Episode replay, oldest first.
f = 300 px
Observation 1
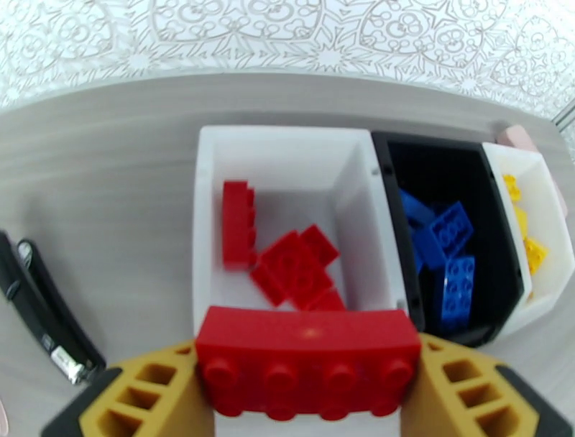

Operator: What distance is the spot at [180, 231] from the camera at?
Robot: roughly 23.4 centimetres
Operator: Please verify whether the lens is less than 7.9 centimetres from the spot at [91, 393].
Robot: yes
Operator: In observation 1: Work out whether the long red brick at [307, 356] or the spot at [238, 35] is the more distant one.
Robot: the spot at [238, 35]
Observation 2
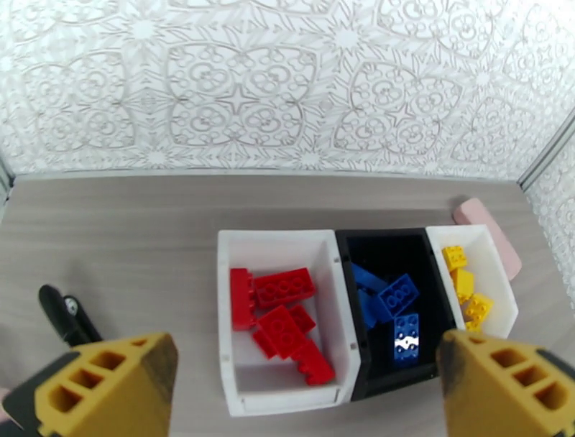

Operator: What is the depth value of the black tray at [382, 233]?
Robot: roughly 32.7 centimetres
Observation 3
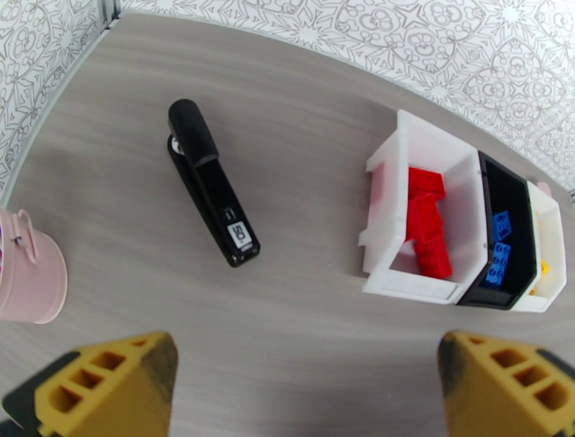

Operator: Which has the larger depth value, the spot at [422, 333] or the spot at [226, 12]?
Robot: the spot at [226, 12]
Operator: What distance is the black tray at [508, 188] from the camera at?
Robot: roughly 34.7 centimetres
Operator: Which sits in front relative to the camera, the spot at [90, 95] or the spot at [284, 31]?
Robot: the spot at [90, 95]
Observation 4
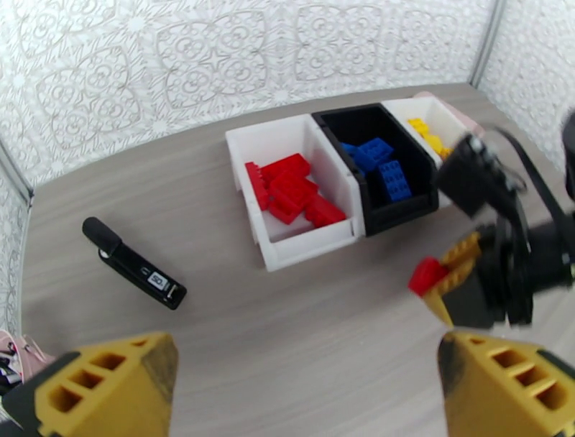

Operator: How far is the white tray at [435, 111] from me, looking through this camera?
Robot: roughly 46.7 centimetres
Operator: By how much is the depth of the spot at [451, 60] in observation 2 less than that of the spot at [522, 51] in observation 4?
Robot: 18.0 centimetres
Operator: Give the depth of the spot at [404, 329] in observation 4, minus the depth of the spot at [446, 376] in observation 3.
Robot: 22.3 centimetres
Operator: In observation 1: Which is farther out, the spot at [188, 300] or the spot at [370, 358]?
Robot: the spot at [188, 300]
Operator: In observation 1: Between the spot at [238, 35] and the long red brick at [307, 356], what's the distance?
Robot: roughly 33.7 centimetres
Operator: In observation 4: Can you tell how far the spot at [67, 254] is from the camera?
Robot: roughly 33.2 centimetres
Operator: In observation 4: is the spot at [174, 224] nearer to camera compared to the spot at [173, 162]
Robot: yes
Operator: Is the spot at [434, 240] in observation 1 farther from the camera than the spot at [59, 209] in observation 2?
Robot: no
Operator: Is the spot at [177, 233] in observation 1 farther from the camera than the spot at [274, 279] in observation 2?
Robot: no
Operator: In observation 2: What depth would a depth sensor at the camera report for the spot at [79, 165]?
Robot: roughly 38.9 centimetres
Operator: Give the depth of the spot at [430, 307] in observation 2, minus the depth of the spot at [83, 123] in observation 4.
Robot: -9.7 centimetres
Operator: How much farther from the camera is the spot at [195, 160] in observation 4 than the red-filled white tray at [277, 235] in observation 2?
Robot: 15.0 centimetres
